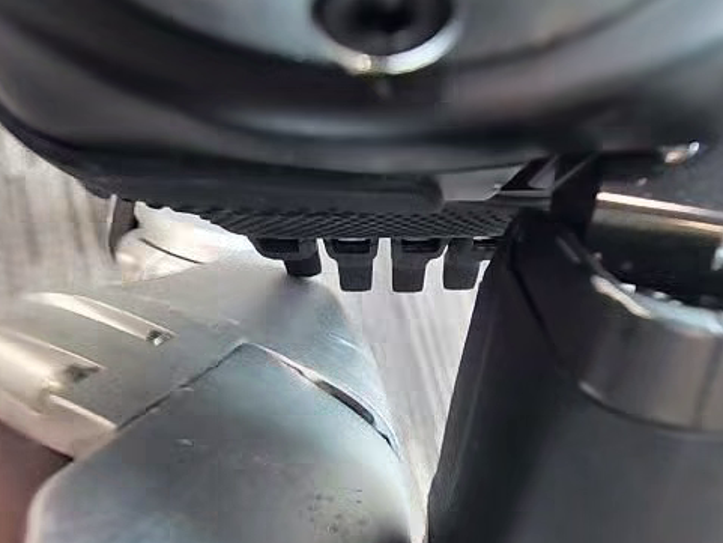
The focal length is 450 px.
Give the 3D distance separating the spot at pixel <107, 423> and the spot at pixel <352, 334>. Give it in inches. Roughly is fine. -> 3 inches
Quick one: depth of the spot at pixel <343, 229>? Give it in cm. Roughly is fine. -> 8 centimeters
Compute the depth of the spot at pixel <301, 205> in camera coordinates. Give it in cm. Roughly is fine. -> 7 centimeters
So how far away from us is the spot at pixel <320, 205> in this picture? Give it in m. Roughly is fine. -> 0.07 meters
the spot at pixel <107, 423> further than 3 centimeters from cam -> Yes
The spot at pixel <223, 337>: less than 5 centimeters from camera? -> No
